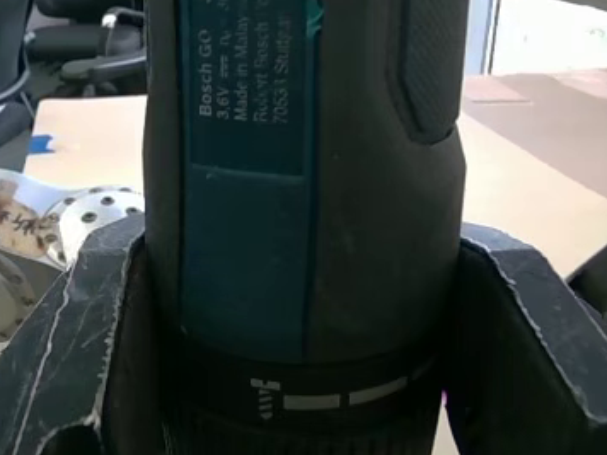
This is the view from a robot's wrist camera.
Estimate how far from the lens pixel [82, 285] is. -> 0.073 metres.
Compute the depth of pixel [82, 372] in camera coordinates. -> 0.061 metres.
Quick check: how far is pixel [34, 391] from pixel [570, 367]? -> 0.048 metres.
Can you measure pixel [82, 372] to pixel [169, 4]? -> 0.036 metres.
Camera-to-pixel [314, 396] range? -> 0.076 metres.
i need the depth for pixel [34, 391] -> 0.060 metres.
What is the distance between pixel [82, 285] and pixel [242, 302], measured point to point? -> 0.018 metres.
